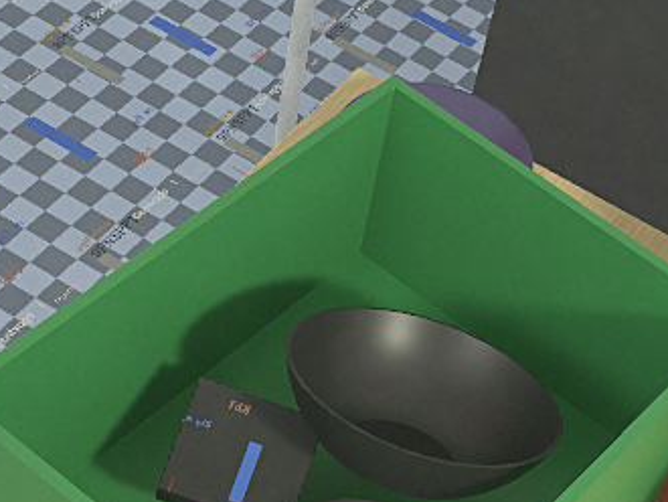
> Can you tell me whether the spot at pixel <650, 217> or the spot at pixel <407, 397> is closer to the camera?
The spot at pixel <407, 397>
> Can you tell me whether the box at pixel <239, 460> or the spot at pixel <312, 292> is closer to the camera?
The box at pixel <239, 460>
> Can you tell me whether the spot at pixel <428, 154> or the spot at pixel <658, 207> is closer to the camera?
The spot at pixel <428, 154>
> I'd like the distance from the camera to the bowl at pixel <418, 403>.
1.21 m
> How much distance separates the camera from the spot at pixel <559, 320>?
1.26 m
> Work out how far the spot at pixel <252, 296> is from the camera's viewpoint.
1.26 m
